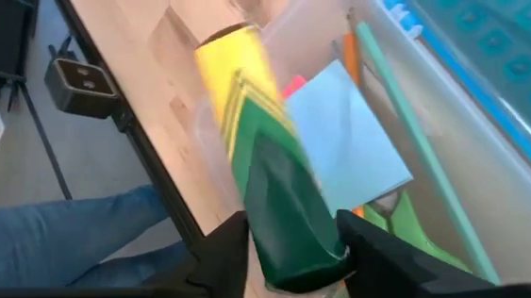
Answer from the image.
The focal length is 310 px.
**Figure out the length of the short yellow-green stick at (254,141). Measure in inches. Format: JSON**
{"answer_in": 3.4}

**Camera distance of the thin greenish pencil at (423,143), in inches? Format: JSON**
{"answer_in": 6.1}

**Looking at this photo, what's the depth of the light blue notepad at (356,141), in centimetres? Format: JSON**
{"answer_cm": 15.8}

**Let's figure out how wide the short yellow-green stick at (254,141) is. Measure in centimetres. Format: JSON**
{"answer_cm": 2.2}

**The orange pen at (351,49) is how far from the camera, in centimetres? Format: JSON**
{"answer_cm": 17.5}

